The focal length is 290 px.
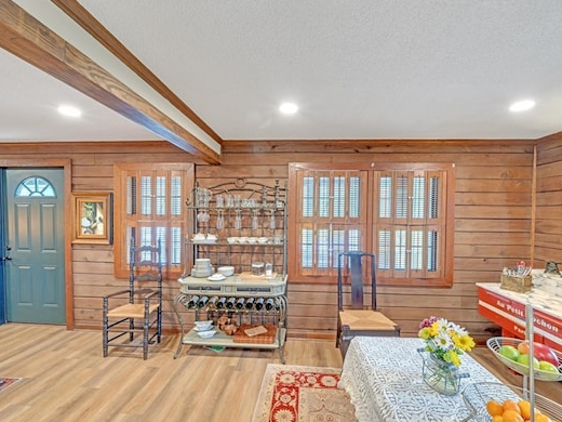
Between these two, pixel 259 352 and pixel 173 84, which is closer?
pixel 173 84

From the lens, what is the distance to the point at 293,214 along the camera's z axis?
133 inches

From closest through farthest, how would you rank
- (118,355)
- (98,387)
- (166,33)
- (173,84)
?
(166,33), (173,84), (98,387), (118,355)

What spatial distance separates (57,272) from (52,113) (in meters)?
2.19

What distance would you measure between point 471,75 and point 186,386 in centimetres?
318

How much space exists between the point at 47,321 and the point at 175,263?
1970mm

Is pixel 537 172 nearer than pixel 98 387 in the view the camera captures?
No

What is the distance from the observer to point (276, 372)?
268 cm

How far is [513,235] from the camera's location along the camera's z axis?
3.18 meters

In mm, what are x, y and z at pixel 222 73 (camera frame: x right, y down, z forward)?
(-357, -842, 1802)

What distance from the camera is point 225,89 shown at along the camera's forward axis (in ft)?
6.70

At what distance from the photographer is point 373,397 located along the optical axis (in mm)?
1519

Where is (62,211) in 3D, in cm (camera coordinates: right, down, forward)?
(-276, 1, 376)

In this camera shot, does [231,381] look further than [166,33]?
Yes

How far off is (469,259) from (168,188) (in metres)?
3.63

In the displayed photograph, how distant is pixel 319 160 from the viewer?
3388 mm

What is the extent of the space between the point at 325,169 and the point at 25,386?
11.3 ft

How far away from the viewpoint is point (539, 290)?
2645 mm

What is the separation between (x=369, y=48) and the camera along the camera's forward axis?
149 cm

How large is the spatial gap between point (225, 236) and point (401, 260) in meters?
2.09

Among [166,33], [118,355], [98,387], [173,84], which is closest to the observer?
[166,33]

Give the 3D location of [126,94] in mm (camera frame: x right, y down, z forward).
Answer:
(-849, -641, 1645)

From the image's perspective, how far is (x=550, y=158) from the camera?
2.96 meters
